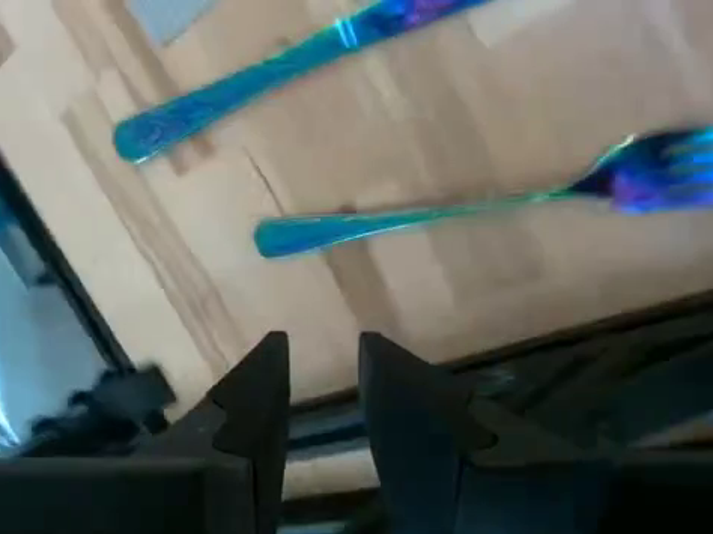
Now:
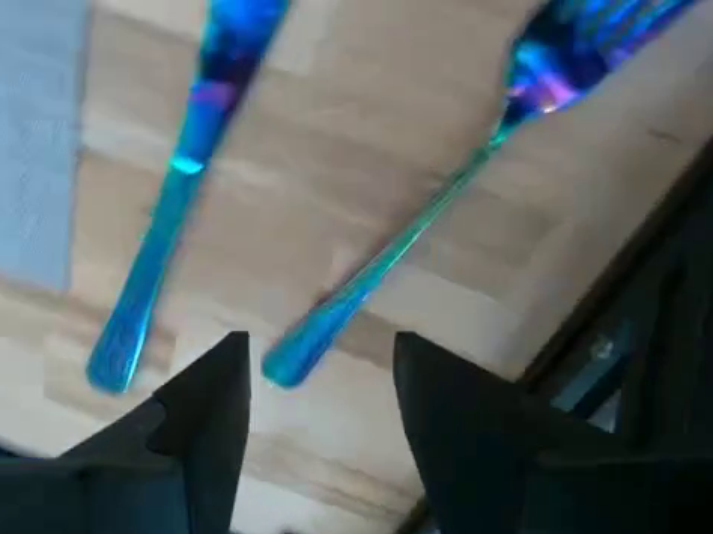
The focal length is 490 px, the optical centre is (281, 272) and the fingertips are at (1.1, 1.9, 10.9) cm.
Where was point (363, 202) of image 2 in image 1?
[438, 165]
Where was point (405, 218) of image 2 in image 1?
[453, 199]
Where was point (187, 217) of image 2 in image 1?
[306, 73]
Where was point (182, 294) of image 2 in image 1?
[248, 125]
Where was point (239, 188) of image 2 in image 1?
[363, 85]
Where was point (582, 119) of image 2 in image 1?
[620, 227]
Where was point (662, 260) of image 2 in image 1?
[587, 348]
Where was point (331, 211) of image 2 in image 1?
[413, 153]
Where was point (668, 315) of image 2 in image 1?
[564, 379]
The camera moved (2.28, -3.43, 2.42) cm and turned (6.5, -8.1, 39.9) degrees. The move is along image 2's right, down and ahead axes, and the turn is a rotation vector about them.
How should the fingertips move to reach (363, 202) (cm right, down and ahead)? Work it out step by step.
Match in image 1: (438, 165)
Lens distortion: small
With the camera's turn undone = (438, 165) rotated by (-6.5, 8.1, -39.9) degrees = (416, 115)
Parallax in y = 115 - 202 = -87 px
Pixels from centre = 115 - 272 = -157 px
Depth = (focal length * move down - pixels from centre * move ahead) / parallax = (490 * (-3.43) - (-157) * 2.42) / (-87) = (-1680.7 - (-379.94)) / (-87) = -1300.76 / (-87) = 15.0 cm
Right of the camera = (x - centre x) * depth / focal length = (363 - 281) * 15.0 / 490 = 2.5 cm
Down from the camera = (y - centre y) * depth / focal length = (202 - 272) * 15.0 / 490 = -2.1 cm
From the fingertips = (right, down, depth) - fingertips = (2.5, -2.1, 15.0) - (1.1, 1.9, 10.9) = (1.4, -4.0, 4.1) cm
Between the fingers? no
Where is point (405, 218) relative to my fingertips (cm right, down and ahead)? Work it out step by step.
Match in image 1: (453, 199)
Lens distortion: small
With the camera's turn undone = (453, 199) rotated by (-6.5, 8.1, -39.9) degrees = (452, 130)
Parallax in y = 130 - 218 = -88 px
Pixels from centre = 130 - 272 = -142 px
Depth = (focal length * move down - pixels from centre * move ahead) / parallax = (490 * (-3.43) - (-142) * 2.42) / (-88) = (-1680.7 - (-343.64)) / (-88) = -1337.06 / (-88) = 15.2 cm
Right of the camera = (x - centre x) * depth / focal length = (405 - 281) * 15.2 / 490 = 3.8 cm
Down from the camera = (y - centre y) * depth / focal length = (218 - 272) * 15.2 / 490 = -1.7 cm
From the fingertips = (right, down, depth) - fingertips = (3.8, -1.7, 15.2) - (1.1, 1.9, 10.9) = (2.7, -3.6, 4.3) cm
Between the fingers? no
